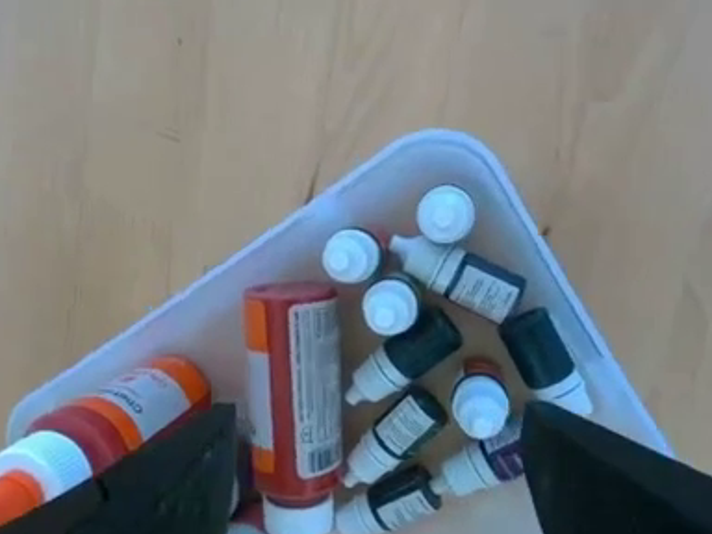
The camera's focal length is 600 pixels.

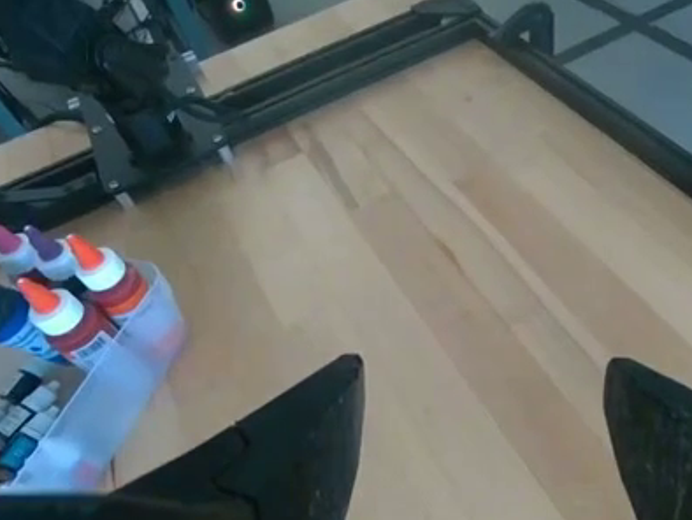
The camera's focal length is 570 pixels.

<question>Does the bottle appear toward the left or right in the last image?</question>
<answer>left</answer>
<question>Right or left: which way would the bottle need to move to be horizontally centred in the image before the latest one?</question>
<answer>left</answer>
